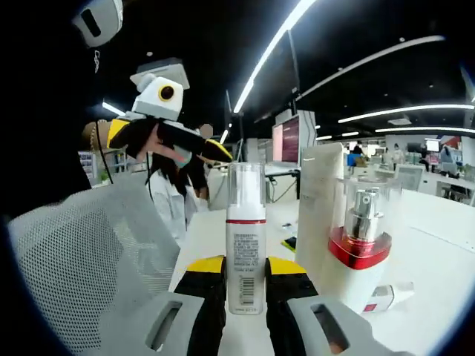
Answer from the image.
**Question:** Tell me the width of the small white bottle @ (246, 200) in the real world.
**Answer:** 2.6 centimeters.

